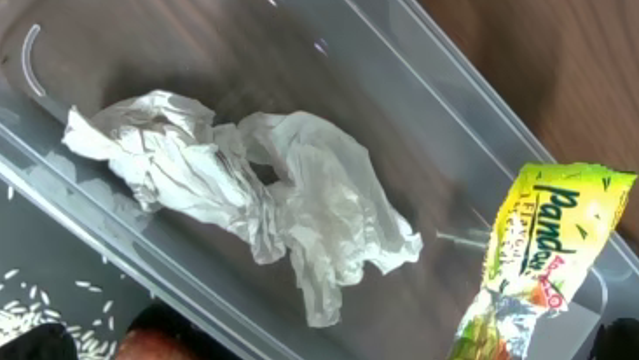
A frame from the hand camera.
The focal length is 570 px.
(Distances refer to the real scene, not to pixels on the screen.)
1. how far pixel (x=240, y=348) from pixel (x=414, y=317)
About 6.1 inches
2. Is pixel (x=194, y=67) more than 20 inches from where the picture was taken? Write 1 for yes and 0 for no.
0
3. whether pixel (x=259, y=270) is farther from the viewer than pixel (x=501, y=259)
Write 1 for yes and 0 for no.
1
